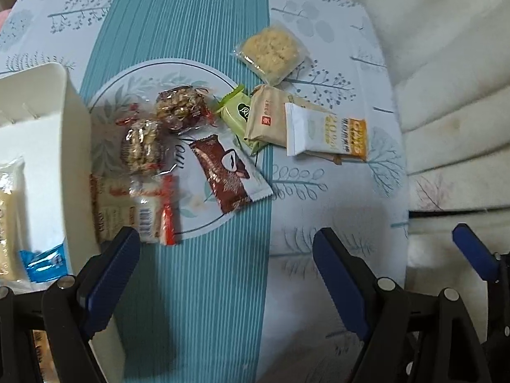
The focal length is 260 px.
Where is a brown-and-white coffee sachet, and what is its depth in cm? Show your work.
Position in the image: (229, 172)
Endpoints: (214, 134), (248, 203)
Span in the image = √((248 - 214)² + (203 - 134)²) = 77 px
Actual span ≈ 8.0 cm
Distance = focal length × actual span / span in the image = 260 × 8.0 / 77 = 27.0 cm
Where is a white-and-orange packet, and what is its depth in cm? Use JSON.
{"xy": [324, 135], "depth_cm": 25.3}
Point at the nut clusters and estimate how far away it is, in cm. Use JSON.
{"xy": [180, 108], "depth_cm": 24.3}
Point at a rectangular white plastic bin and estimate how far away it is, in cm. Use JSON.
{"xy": [72, 114], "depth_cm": 19.0}
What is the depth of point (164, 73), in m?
0.280
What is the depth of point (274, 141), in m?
0.258
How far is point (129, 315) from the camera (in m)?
0.222
